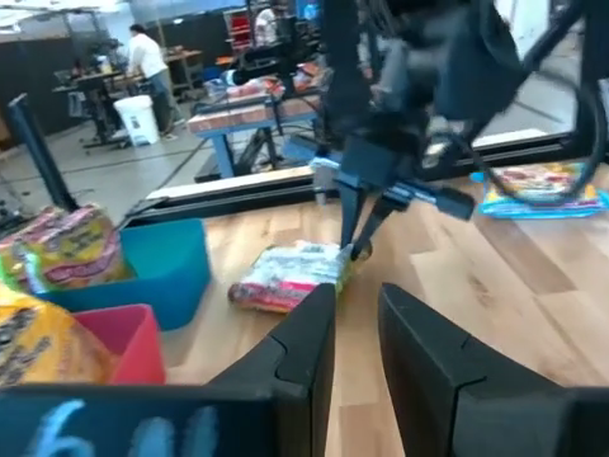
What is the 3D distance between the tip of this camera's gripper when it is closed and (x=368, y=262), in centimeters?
35.5

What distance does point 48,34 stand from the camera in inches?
184.47

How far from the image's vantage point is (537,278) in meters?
0.374

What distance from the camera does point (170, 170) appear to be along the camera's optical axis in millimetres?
4096

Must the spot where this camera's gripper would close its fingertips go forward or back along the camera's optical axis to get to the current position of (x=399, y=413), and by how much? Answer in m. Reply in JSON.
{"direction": "back", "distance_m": 0.023}

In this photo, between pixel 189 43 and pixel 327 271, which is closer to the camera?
pixel 327 271

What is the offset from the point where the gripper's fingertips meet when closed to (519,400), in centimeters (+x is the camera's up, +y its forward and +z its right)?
(0.1, -6.4, 0.9)

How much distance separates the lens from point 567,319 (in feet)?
1.053

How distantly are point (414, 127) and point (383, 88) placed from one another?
4.3cm

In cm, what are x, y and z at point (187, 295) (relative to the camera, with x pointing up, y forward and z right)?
(-6.7, 41.6, -11.7)

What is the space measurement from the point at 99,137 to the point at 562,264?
5729 millimetres

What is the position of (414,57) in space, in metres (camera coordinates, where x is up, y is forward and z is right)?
(0.128, 0.306, 0.083)

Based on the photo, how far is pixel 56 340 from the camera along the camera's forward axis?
1.057 ft

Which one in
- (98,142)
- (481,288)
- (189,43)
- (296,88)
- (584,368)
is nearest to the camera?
(584,368)

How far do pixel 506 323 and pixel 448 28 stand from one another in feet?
0.766

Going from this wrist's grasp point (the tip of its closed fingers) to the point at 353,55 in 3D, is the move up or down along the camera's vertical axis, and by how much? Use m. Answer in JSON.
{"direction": "up", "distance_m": 0.170}

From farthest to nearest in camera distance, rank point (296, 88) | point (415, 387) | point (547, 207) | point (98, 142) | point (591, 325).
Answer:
point (98, 142) > point (296, 88) > point (547, 207) > point (591, 325) > point (415, 387)

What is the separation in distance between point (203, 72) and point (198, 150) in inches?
45.06

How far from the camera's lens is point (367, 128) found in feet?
1.161

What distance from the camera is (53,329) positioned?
0.325m

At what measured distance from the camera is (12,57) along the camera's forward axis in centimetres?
463.6

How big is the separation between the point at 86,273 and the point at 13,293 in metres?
0.098

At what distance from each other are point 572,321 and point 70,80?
570.0cm

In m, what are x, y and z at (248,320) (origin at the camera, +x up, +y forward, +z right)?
(-0.091, 0.409, -0.055)

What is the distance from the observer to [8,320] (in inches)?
12.22

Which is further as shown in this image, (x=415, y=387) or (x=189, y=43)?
(x=189, y=43)

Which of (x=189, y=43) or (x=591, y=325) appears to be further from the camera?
(x=189, y=43)
